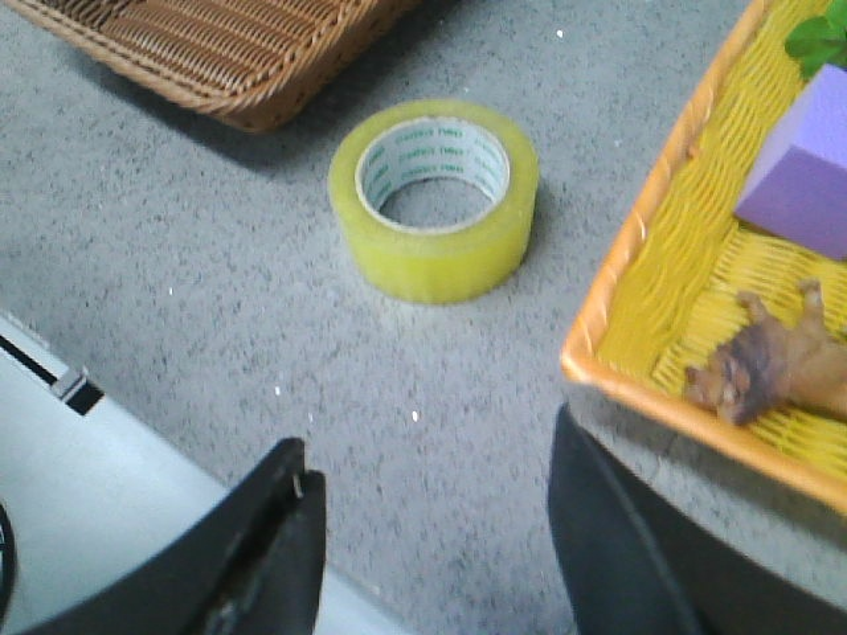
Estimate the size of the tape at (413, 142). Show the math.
True span ≈ 11.6 cm
Edges: (433, 101), (433, 303)
Apparent span = 303 − 101 = 202 px
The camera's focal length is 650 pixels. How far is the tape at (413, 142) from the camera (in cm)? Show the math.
Distance from the camera = focal length × true span / apparent span = 650 × 11.6 / 202 = 37.3 cm
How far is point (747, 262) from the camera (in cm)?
34.4
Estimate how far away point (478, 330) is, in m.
0.347
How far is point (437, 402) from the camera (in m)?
0.328
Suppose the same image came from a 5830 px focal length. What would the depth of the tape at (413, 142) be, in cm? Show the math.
Distance from the camera = focal length × true span / apparent span = 5830 × 11.6 / 202 = 334.8 cm
